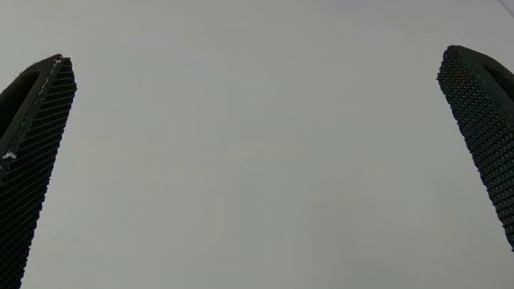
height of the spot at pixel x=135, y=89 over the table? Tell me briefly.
Its height is 0 centimeters.
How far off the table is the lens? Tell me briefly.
It's 21 centimeters up.
